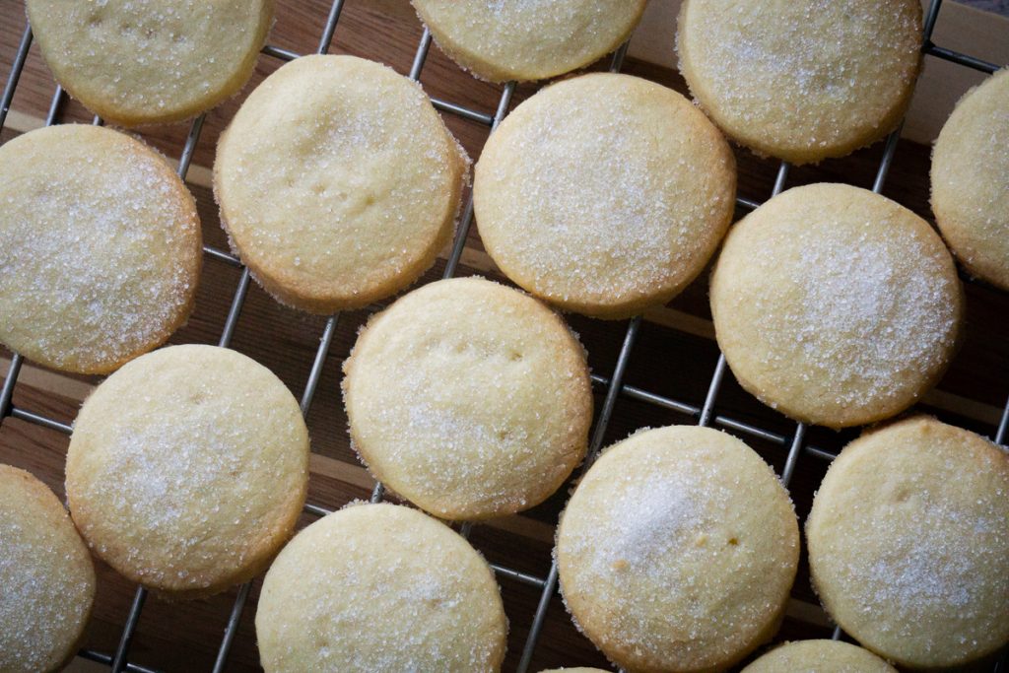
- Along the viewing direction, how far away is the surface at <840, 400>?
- Its depth is about 32.3 centimetres.
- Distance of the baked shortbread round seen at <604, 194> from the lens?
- It's about 32.7 centimetres away.
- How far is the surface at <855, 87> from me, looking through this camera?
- 32.7 centimetres, roughly.
